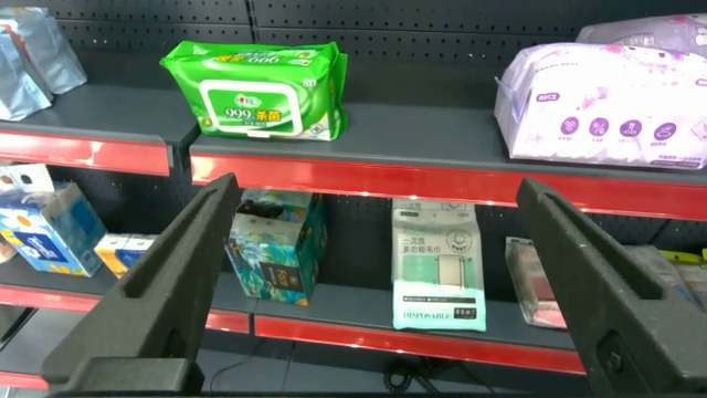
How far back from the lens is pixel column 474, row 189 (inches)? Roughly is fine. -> 16 in
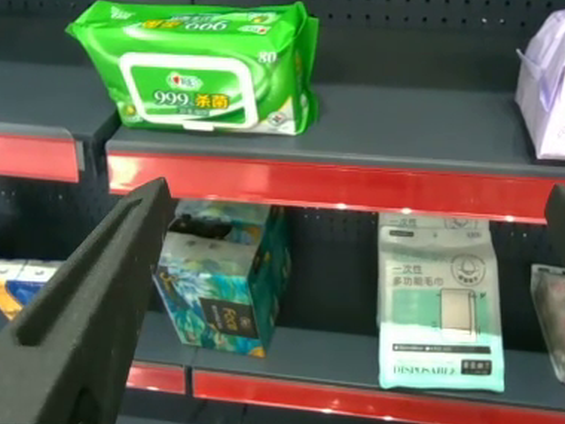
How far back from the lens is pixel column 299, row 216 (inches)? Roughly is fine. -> 33 in
